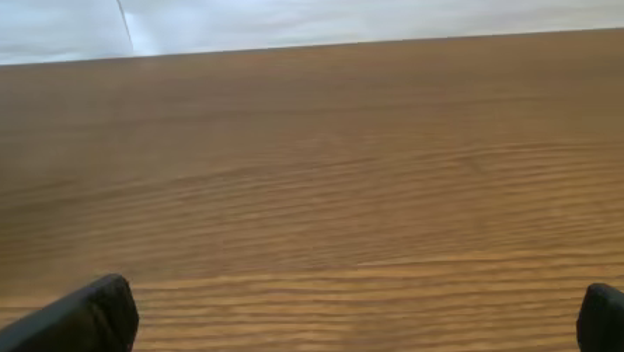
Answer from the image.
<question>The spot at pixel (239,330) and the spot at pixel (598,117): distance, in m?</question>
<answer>Just about 0.397 meters.</answer>
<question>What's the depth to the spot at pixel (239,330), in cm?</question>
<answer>Maybe 28.9 centimeters.</answer>
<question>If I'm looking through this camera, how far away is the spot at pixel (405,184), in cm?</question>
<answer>Estimated at 38.1 centimeters.</answer>
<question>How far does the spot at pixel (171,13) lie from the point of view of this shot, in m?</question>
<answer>The camera is 0.595 meters from the spot at pixel (171,13).</answer>
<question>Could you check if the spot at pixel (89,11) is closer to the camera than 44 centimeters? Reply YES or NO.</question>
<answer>NO.</answer>
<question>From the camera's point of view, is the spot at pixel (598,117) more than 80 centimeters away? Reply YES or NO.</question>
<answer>NO.</answer>
